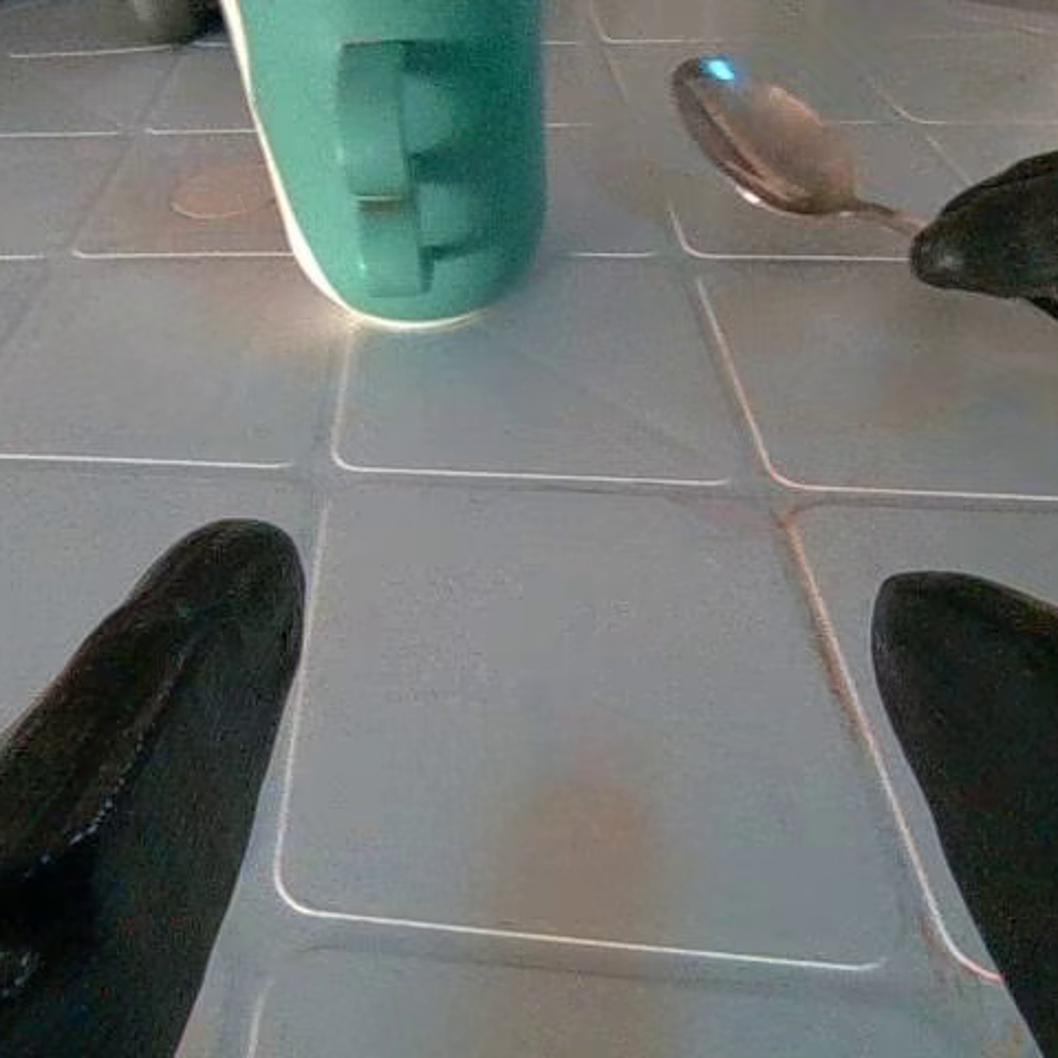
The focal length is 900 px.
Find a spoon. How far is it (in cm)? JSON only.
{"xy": [790, 164], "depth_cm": 26.1}
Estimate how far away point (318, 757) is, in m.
0.16
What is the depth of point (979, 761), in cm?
8.1
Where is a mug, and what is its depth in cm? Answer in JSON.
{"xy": [397, 109], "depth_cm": 19.7}
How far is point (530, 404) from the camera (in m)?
0.23
